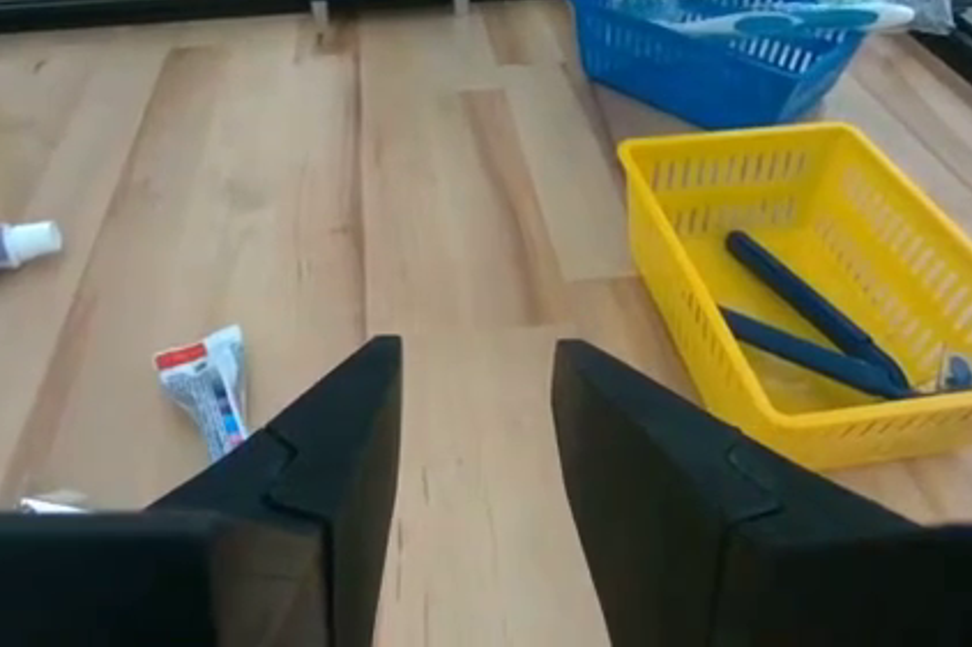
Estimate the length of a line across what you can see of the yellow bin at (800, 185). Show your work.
Real size ~ 16.5 cm
Edges: (650, 138), (962, 445)
Size in the image = sqrt((962 - 650)**2 + (445 - 138)**2) = 438 px
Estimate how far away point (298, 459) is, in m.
0.07
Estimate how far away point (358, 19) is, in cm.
55.9
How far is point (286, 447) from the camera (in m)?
0.07
